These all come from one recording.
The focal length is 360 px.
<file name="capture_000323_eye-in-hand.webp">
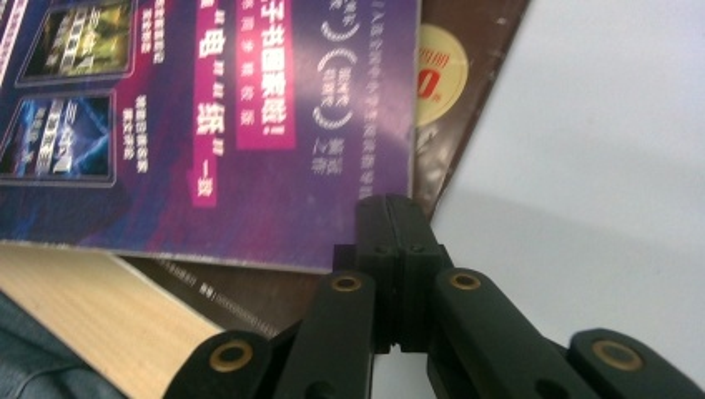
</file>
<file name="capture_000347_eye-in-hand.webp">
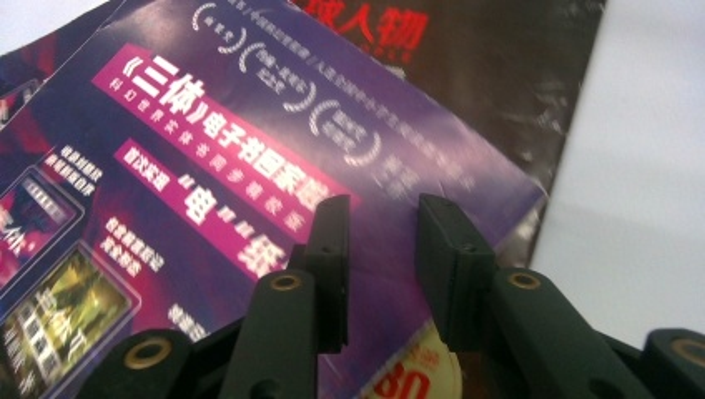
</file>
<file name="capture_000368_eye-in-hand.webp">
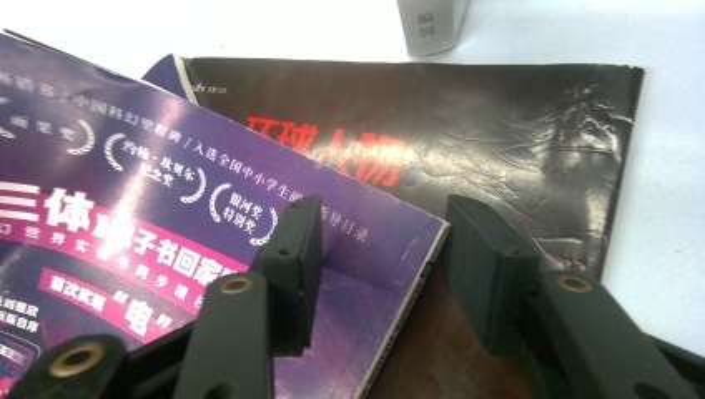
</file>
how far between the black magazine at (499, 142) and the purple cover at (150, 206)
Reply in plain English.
Straight line: 4.9 inches.
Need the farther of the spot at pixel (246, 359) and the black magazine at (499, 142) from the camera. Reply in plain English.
Farther: the black magazine at (499, 142)
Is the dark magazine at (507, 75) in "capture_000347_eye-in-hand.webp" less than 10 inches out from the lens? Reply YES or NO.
YES.
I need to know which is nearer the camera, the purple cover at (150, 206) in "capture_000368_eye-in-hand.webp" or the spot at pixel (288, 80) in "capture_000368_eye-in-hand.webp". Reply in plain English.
Should be the purple cover at (150, 206) in "capture_000368_eye-in-hand.webp".
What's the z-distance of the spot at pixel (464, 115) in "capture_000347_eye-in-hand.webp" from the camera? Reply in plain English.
Maybe 5.2 inches.
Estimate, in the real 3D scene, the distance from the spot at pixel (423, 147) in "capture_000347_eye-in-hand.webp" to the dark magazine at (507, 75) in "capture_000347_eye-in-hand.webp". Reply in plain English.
roughly 2.1 inches
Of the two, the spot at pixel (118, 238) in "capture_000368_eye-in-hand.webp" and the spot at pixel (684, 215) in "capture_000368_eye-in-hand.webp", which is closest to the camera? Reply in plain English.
The spot at pixel (684, 215) in "capture_000368_eye-in-hand.webp" is in front.
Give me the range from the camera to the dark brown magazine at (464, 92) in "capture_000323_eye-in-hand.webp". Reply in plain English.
4.9 inches from the camera.
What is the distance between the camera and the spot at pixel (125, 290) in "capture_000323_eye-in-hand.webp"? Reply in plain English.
It's 6.3 inches away.
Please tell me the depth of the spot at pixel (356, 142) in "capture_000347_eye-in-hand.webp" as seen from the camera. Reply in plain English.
Roughly 4.3 inches from the viewpoint.
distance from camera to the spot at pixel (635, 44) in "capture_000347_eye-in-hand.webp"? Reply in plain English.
About 5.1 inches.
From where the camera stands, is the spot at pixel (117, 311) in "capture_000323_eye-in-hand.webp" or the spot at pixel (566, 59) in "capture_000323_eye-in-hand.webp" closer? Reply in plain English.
It looks like the spot at pixel (566, 59) in "capture_000323_eye-in-hand.webp" is nearer.
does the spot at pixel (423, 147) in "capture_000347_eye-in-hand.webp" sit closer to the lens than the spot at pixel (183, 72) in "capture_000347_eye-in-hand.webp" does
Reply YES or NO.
YES.
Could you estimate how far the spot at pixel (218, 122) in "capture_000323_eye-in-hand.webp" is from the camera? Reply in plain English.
It's about 5.3 inches away.
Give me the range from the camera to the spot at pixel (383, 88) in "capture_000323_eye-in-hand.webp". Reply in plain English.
Maybe 4.9 inches.
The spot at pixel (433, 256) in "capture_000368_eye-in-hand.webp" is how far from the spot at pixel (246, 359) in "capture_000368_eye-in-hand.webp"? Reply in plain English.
2.1 inches or so.
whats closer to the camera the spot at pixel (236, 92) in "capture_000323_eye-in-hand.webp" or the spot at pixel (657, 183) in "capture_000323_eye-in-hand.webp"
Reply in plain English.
Should be the spot at pixel (657, 183) in "capture_000323_eye-in-hand.webp".
